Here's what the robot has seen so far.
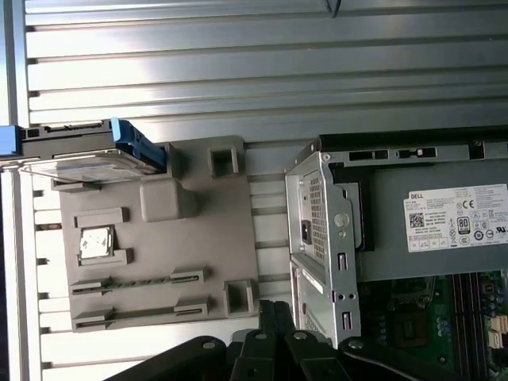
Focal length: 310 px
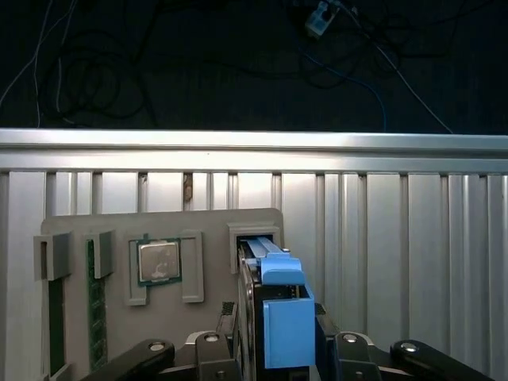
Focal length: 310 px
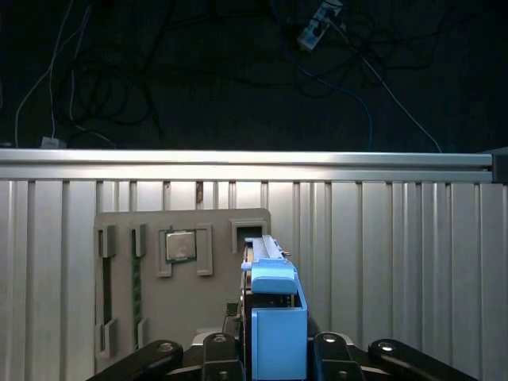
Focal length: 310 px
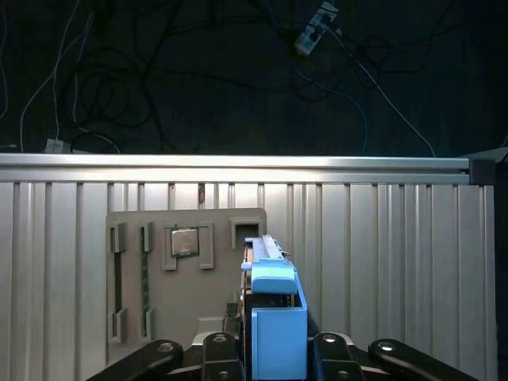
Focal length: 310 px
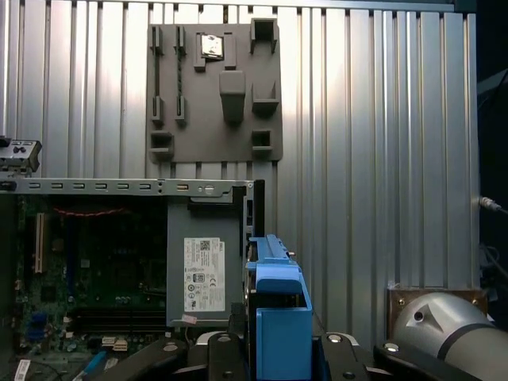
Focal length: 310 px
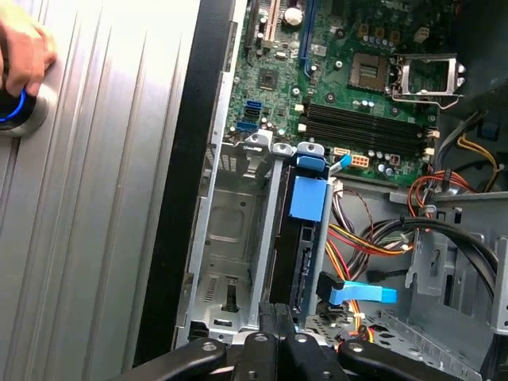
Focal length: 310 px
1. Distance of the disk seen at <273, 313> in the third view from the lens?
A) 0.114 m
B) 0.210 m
A) 0.114 m
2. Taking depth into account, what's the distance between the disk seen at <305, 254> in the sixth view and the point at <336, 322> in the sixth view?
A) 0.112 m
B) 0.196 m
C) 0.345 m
A) 0.112 m
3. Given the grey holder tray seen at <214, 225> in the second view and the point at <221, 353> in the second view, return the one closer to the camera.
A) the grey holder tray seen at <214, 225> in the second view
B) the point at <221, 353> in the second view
B) the point at <221, 353> in the second view
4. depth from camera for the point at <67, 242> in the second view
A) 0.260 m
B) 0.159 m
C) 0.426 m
A) 0.260 m
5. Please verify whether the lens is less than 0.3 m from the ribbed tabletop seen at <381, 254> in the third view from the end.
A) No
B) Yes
A) No
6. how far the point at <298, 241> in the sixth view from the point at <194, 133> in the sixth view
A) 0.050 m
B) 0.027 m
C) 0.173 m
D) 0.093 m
D) 0.093 m
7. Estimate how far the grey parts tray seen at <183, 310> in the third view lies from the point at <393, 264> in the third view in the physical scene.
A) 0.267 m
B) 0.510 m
A) 0.267 m
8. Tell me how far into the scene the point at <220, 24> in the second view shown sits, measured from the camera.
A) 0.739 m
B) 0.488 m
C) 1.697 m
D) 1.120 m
D) 1.120 m
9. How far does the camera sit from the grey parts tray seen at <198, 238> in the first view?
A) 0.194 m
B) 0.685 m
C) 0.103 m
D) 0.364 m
D) 0.364 m
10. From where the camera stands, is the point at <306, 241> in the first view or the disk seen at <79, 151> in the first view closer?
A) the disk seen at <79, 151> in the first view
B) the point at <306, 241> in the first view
A) the disk seen at <79, 151> in the first view
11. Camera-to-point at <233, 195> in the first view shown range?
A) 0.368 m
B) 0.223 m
A) 0.368 m
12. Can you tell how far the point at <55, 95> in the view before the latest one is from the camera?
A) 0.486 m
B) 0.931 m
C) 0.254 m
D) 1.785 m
A) 0.486 m
